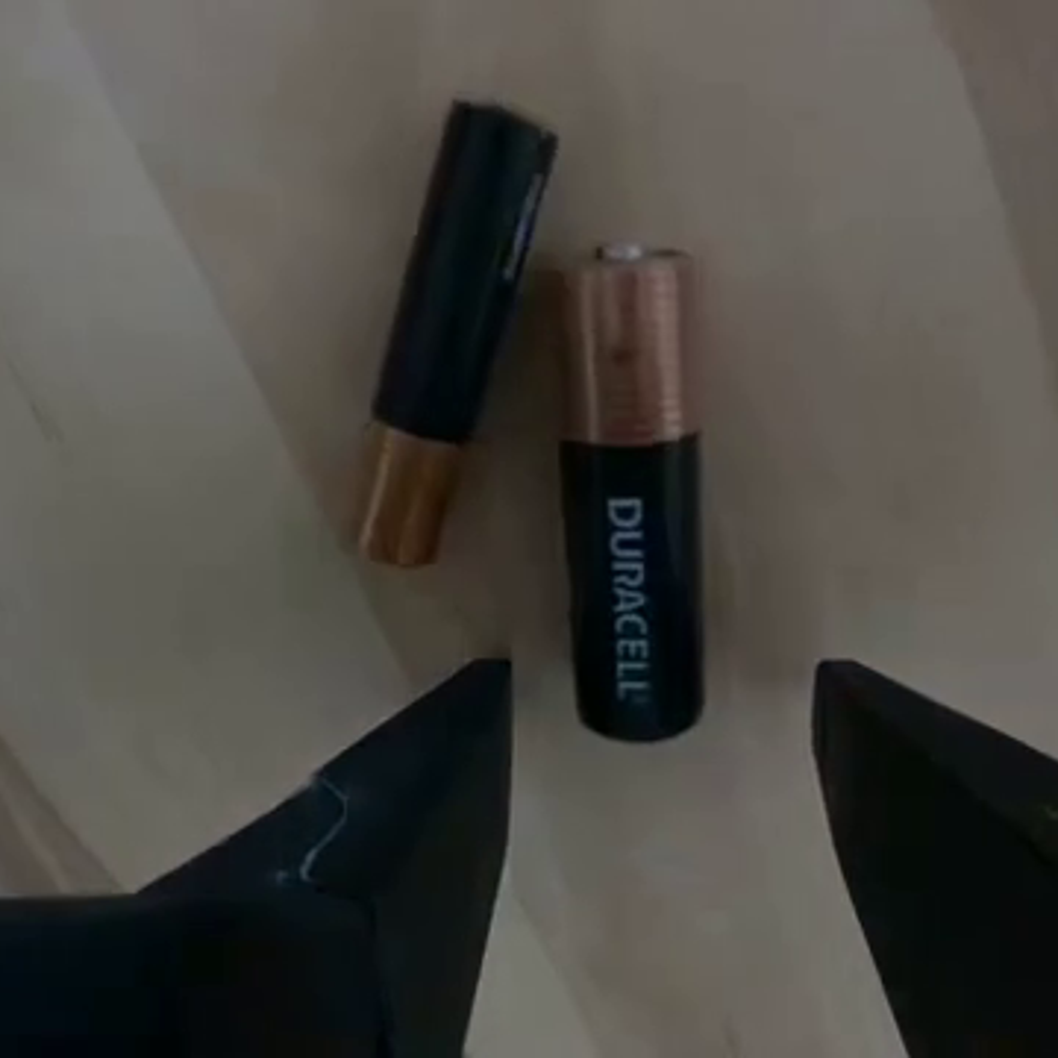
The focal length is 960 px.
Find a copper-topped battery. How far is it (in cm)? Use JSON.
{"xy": [627, 368], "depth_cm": 8.8}
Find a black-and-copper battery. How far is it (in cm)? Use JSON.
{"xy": [633, 459], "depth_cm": 9.0}
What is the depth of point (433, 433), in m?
0.093
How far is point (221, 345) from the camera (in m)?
0.094
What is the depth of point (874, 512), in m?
0.107
